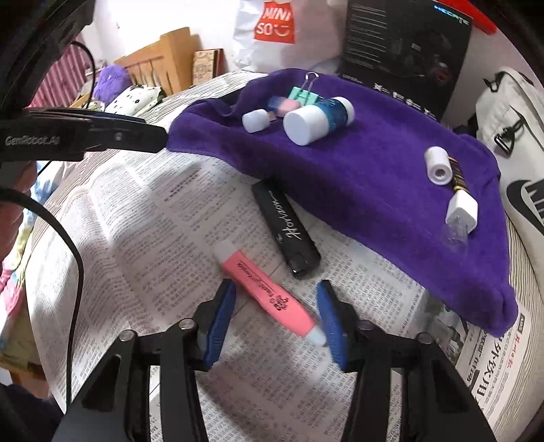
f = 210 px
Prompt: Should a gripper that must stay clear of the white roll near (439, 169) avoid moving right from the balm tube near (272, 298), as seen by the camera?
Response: yes

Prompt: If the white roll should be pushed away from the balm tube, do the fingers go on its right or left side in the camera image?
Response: left

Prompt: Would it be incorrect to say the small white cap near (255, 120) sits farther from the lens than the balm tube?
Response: no

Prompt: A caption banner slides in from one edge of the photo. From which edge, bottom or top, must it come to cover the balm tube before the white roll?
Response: bottom

